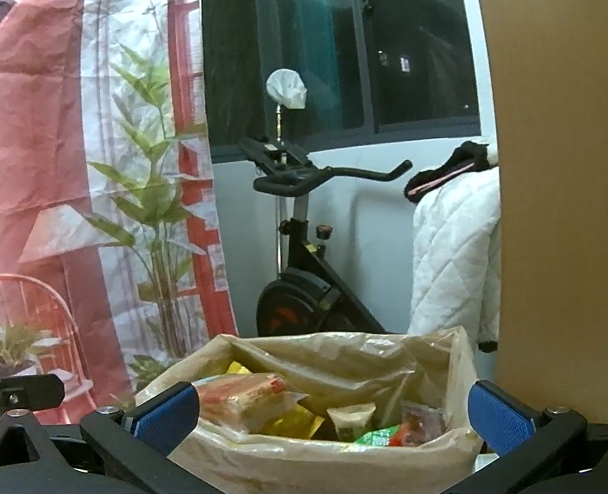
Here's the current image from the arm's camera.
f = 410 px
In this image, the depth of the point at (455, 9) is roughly 48.4 inches.
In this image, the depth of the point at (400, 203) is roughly 55.3 inches.
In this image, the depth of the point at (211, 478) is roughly 12.2 inches.
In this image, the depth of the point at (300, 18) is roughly 70.3 inches.
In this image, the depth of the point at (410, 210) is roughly 54.2 inches.
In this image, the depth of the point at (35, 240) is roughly 34.4 inches.
